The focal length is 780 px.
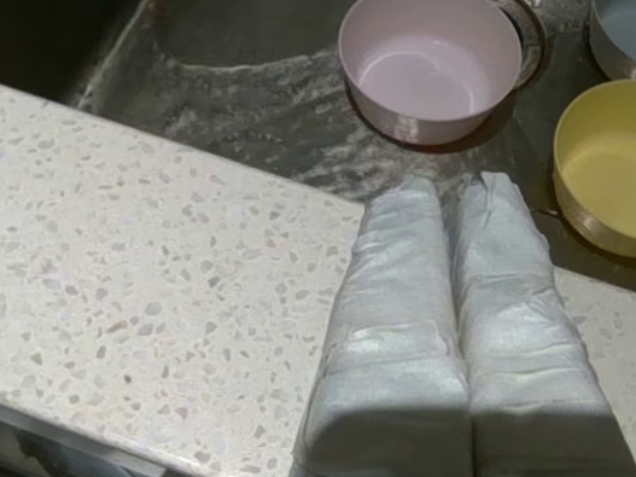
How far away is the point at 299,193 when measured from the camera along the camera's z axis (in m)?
0.259

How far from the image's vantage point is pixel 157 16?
1.985 feet

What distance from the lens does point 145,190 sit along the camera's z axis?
0.260 m

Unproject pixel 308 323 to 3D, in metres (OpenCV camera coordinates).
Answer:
(-0.003, 0.026, 0.236)

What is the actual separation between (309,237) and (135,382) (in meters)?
0.069

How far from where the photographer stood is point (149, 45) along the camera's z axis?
0.592 meters

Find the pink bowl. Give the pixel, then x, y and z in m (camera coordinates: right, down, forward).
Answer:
(429,60), at (0.080, -0.128, 0.564)

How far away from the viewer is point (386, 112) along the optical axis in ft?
1.695

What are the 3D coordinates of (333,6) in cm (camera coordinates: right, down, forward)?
(1.2, -17.7, 60.0)

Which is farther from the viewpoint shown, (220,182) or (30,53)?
(30,53)

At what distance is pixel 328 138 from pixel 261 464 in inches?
13.93

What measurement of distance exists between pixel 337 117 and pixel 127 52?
0.167 metres

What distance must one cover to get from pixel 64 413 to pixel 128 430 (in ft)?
0.063

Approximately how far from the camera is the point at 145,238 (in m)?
0.251

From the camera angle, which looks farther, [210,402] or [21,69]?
[21,69]

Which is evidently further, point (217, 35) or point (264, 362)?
point (217, 35)

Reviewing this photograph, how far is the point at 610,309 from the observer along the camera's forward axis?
9.57 inches

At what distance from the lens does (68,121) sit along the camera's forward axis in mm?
274
